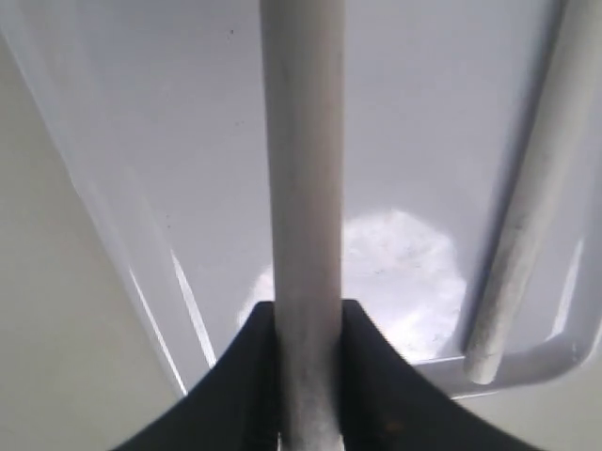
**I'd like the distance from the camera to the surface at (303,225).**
The distance between the camera and the surface at (303,225) comes out to 8.2 centimetres.

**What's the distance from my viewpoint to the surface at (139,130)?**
By my estimate, the surface at (139,130) is 14.6 centimetres from the camera.

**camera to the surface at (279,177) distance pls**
The camera depth at the surface at (279,177) is 8.1 centimetres.

